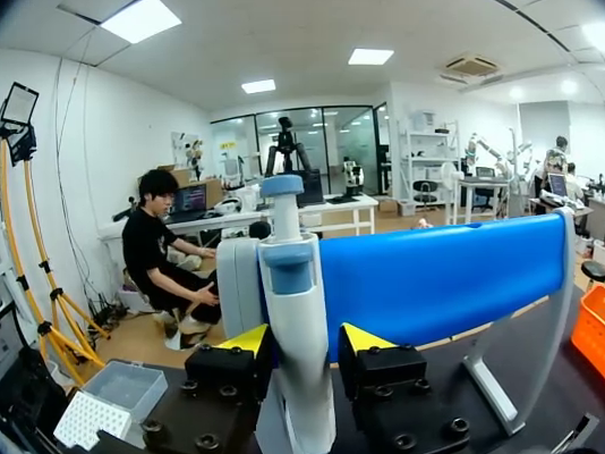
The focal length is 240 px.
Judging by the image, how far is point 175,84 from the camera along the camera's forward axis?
2.975 meters

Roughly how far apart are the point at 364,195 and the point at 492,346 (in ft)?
5.466

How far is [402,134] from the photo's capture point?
4.095 metres

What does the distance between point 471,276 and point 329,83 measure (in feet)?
16.853

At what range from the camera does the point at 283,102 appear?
5199 mm

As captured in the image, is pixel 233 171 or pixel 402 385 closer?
pixel 402 385

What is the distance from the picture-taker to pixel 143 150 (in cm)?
267.8

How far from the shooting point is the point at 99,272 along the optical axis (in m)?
1.696

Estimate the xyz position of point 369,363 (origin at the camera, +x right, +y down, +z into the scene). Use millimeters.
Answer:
(23, 46, 70)

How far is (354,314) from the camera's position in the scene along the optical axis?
118mm

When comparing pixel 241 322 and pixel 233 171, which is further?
pixel 233 171

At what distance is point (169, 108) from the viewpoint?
3304 mm

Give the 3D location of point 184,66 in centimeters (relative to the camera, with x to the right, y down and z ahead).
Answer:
(-161.3, -221.6, 245.8)

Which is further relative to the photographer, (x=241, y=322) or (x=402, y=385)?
(x=241, y=322)

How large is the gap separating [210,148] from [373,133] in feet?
12.983

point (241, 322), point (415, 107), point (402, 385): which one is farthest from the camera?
point (415, 107)

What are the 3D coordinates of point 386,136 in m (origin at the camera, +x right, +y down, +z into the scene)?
(1.972, -2.131, 5.138)

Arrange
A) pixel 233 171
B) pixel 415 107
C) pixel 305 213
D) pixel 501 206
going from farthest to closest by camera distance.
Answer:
pixel 233 171
pixel 415 107
pixel 501 206
pixel 305 213

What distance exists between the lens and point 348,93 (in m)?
5.029

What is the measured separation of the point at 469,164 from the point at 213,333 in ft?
10.411

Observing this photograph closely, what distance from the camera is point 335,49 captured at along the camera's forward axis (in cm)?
268.8

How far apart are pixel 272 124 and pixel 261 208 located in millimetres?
4422

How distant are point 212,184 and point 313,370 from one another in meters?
3.310
